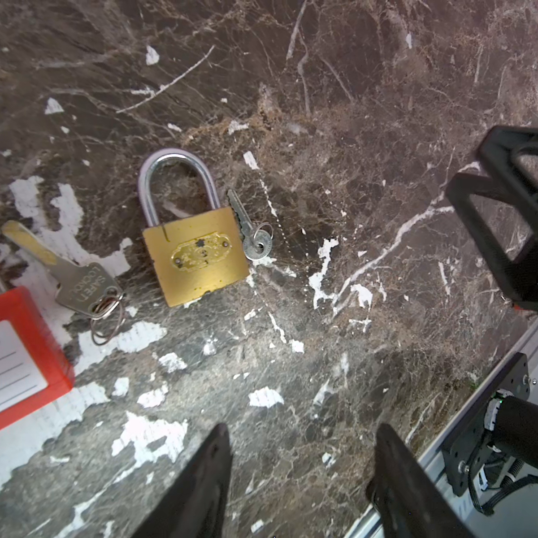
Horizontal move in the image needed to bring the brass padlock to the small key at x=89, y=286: left.
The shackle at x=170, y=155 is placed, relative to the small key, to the right in this shot.
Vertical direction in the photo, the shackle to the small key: down.
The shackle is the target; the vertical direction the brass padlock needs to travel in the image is up.
